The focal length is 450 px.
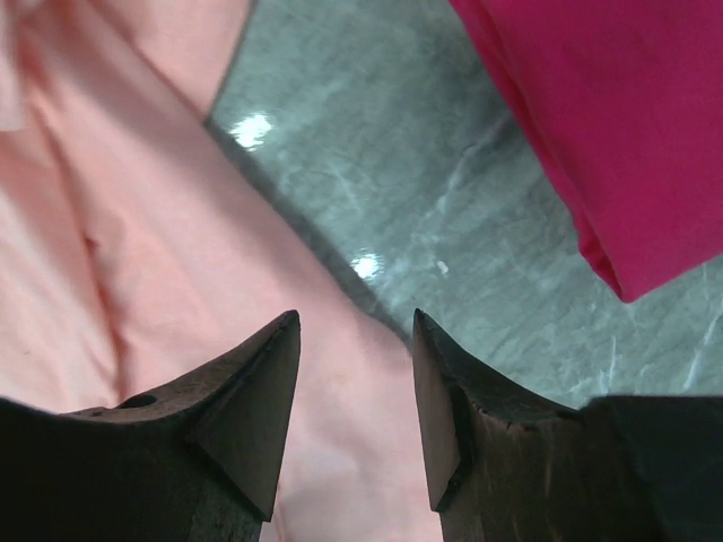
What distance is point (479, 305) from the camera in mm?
224

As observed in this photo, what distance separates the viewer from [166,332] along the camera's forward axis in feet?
0.77

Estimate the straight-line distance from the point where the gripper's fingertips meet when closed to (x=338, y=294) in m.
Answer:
0.07

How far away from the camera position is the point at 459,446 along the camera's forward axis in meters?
0.07

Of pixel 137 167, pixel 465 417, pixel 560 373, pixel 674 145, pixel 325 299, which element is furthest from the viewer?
pixel 560 373

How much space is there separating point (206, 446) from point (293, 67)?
15.7 centimetres

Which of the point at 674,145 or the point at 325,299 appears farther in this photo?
the point at 325,299

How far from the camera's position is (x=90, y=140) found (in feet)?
0.56

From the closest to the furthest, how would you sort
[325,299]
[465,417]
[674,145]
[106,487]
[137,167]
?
[106,487], [465,417], [674,145], [137,167], [325,299]

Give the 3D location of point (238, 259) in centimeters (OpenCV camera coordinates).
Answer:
(-5.8, -0.4, 19.4)

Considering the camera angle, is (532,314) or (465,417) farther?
(532,314)

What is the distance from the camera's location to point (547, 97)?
0.477ft

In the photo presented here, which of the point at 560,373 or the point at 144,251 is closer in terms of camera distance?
the point at 144,251

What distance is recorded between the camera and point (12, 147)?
17.7 cm

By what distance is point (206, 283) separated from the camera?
202 millimetres

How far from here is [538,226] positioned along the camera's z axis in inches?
8.11

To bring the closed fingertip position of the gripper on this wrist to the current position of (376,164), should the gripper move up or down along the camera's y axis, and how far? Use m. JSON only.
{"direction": "up", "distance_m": 0.064}

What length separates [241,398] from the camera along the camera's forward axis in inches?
3.37

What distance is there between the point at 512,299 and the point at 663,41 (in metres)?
0.12

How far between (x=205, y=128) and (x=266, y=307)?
84 millimetres

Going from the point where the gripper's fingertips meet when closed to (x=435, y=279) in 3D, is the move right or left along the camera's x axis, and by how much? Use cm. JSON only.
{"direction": "right", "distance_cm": 3.7}

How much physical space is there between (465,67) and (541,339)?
13.9 centimetres

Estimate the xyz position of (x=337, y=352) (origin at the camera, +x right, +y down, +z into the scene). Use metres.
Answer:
(-0.018, 0.045, 0.236)

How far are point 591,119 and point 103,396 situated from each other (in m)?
0.28

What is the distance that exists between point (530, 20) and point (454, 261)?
0.11m

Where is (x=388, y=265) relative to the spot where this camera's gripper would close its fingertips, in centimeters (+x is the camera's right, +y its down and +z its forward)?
(1.4, -2.0, 6.7)

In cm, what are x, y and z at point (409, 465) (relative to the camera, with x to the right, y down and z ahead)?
(2.4, 12.1, 27.1)
